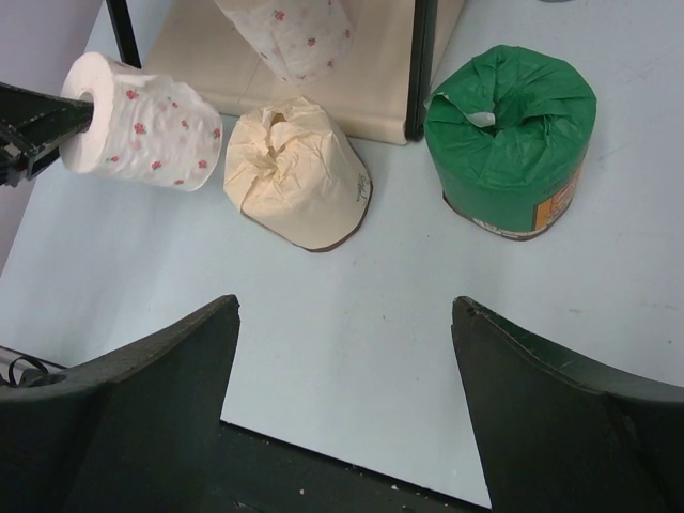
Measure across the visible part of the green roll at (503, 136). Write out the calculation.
Real span ≈ 13.1 cm
Opposite edges: (478, 223), (529, 50)
Span in the image = √((529 − 478)² + (223 − 50)²) = 180 px
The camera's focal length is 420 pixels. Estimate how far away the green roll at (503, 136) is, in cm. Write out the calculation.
Depth = focal length × real span / span in the image = 420 × 13.1 / 180 = 30.6 cm
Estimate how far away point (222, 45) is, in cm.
55.2
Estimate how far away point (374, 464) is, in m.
0.36
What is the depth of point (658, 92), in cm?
35.2
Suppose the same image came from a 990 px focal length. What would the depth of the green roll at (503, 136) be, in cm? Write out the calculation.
Depth = focal length × real span / span in the image = 990 × 13.1 / 180 = 72.0 cm
